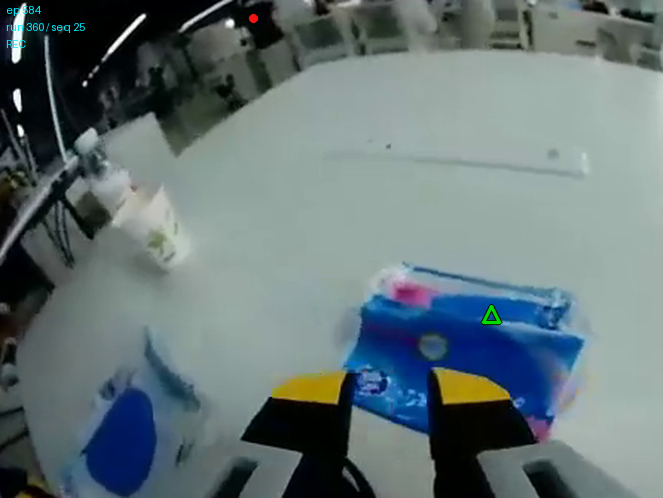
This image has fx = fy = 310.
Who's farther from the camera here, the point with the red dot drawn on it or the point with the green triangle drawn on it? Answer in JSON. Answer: {"result": "point with the red dot drawn on it"}
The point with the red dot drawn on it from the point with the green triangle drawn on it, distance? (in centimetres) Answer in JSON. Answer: {"result_cm": 360.3}
